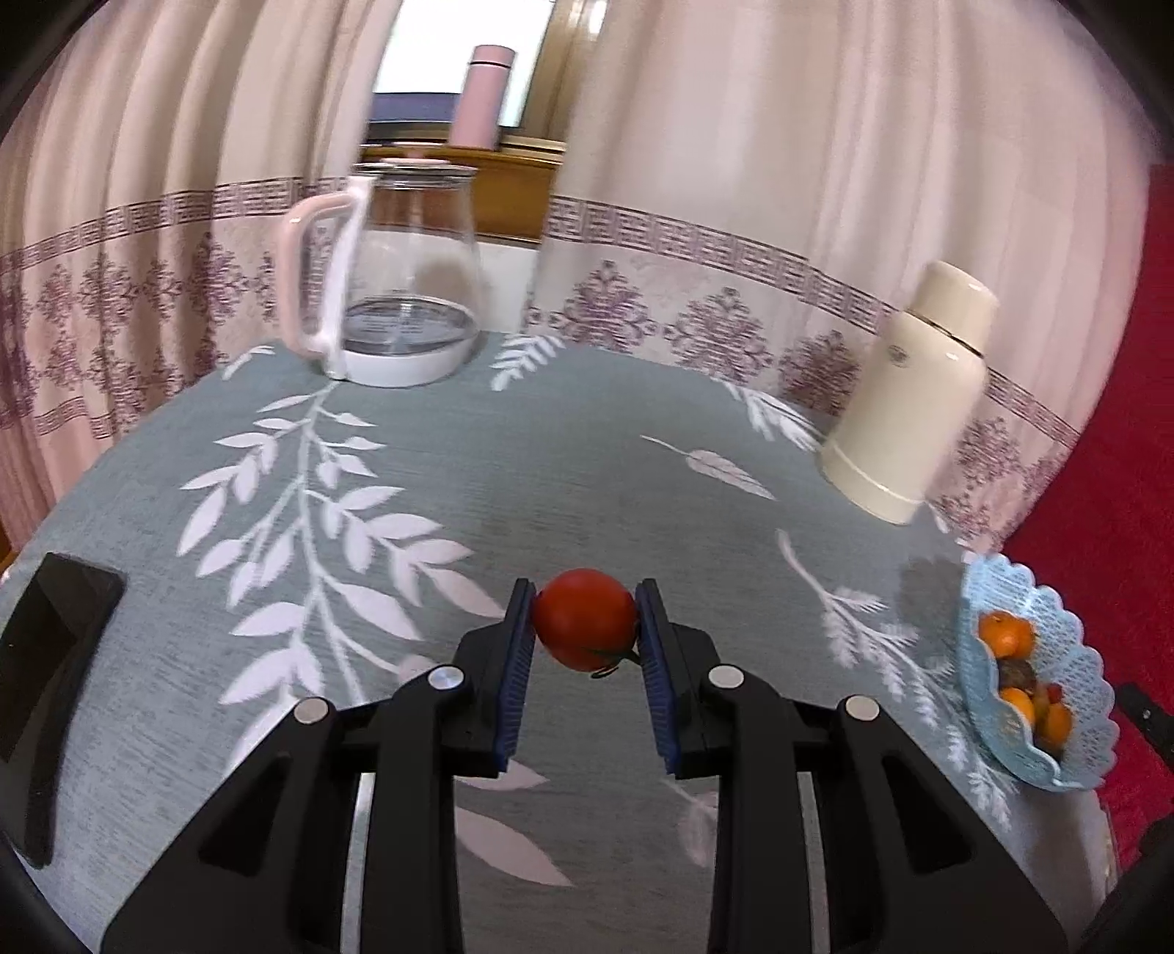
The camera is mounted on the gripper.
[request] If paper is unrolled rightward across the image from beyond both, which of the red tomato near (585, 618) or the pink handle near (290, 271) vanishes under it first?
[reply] the pink handle
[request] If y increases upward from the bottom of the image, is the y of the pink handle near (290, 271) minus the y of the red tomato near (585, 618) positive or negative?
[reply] positive
